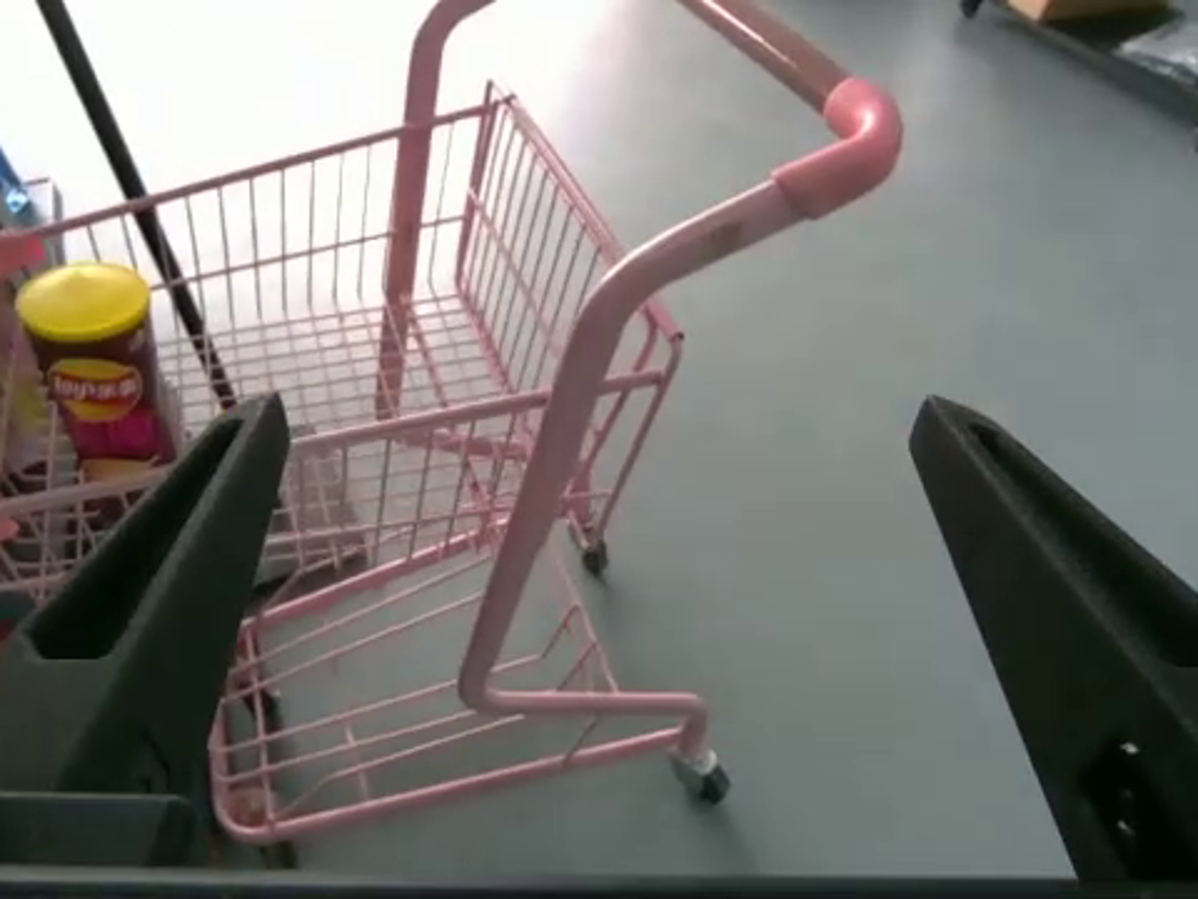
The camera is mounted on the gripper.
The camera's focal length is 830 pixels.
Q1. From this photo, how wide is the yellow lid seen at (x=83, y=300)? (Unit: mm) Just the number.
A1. 71

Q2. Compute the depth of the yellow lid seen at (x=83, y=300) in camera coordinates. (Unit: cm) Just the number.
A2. 46.8

